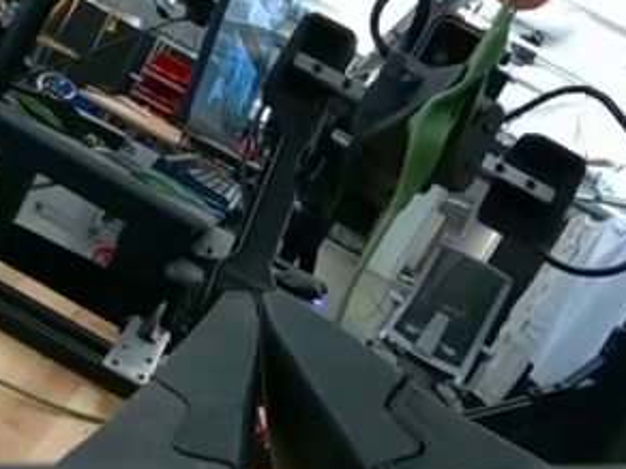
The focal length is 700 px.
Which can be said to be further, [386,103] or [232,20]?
[232,20]

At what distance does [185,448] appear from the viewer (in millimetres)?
60

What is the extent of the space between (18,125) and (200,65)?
29.3 cm

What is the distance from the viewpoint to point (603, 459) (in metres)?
0.715

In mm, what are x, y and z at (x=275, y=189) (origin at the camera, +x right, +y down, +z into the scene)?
(-40, -45, 696)

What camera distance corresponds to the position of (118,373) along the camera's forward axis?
67.6 centimetres

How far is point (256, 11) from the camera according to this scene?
3.903ft

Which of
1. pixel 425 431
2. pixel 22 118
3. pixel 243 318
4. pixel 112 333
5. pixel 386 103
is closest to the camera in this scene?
pixel 425 431

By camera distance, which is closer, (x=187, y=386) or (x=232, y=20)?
(x=187, y=386)

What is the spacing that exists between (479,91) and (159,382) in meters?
0.299

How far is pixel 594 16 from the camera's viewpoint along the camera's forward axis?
419.4 centimetres

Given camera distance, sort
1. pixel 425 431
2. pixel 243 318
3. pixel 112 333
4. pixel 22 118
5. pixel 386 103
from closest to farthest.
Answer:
pixel 425 431 → pixel 243 318 → pixel 386 103 → pixel 112 333 → pixel 22 118

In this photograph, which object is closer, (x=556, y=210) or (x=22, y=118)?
(x=556, y=210)

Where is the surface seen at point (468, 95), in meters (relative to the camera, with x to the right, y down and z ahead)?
(0.072, -0.067, 0.344)

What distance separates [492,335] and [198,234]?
11.438ft

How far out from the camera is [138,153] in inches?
47.16

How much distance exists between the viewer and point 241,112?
1.258 metres

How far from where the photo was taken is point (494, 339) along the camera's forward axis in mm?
4271

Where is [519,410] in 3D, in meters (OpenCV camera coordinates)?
(0.196, 0.170, 0.724)

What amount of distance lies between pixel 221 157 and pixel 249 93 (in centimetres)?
16.9

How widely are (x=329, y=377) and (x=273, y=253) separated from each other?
61.8 cm

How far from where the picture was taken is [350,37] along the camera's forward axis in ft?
1.371
